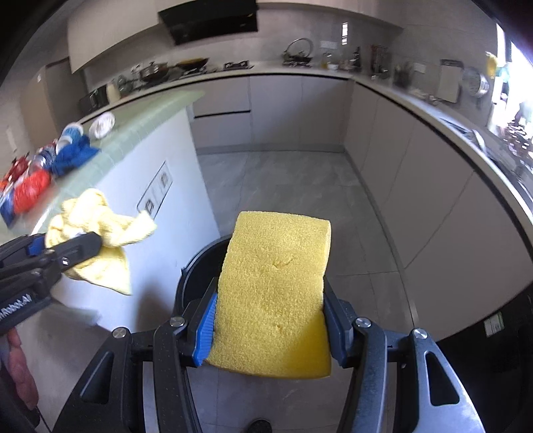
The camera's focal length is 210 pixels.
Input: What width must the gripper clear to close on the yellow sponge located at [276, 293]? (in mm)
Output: 54 mm
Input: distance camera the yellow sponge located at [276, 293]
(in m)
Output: 0.100 m
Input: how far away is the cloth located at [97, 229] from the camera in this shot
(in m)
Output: 0.110 m
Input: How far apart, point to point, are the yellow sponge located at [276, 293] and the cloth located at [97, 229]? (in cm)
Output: 13.2 cm
